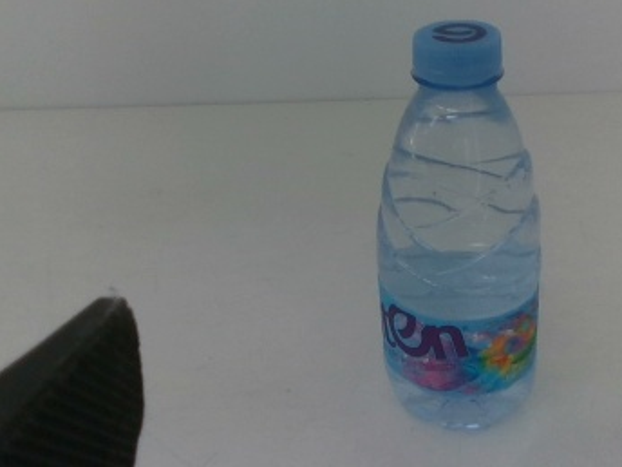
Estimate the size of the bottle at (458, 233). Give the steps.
Actual size ≈ 16.3 cm
Edge pixels: (458, 22), (458, 428)
Size in pixels = 428 - 22 = 406 px
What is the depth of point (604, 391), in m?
0.349
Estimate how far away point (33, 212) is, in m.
0.515
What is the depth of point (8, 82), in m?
0.654
